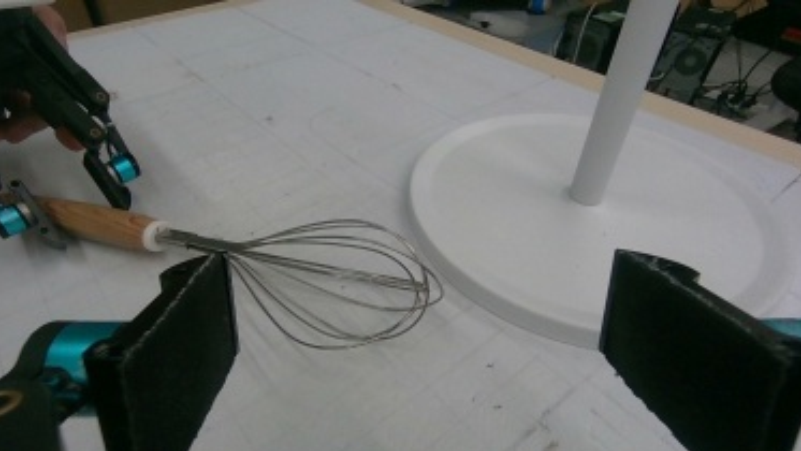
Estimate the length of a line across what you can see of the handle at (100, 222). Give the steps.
Actual size ~ 2.0 cm
Edge pixels: (96, 241), (104, 206)
Size in pixels = sqrt((104 - 96)**2 + (241 - 206)**2) = 36 px
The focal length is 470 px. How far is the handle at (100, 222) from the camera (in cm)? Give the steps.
Distance from the camera = focal length * actual size / size in pixels = 470 * 2.0 / 36 = 26.1 cm
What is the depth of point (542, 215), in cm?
25.9
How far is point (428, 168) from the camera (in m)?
0.296
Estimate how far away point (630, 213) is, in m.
0.259
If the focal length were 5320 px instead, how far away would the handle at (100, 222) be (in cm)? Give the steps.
Distance from the camera = focal length * actual size / size in pixels = 5320 * 2.0 / 36 = 295.6 cm
